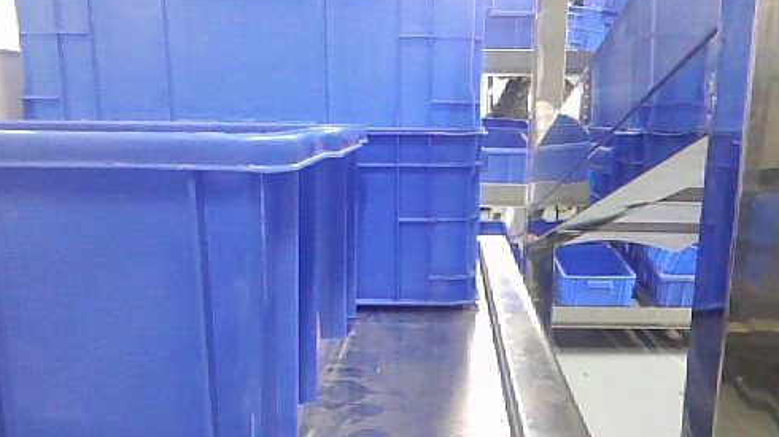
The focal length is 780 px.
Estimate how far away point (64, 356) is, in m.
0.36
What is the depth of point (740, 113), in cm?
28.0
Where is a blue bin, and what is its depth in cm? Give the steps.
Position in the image: (334, 38)
Edges: (21, 41), (482, 41)
Apparent size = 482 − 21 = 461 px
Actual size ≈ 40.5 cm
Distance from the camera = focal length × actual size / apparent size = 780 × 40.5 / 461 = 68.5 cm
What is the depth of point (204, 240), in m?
0.34
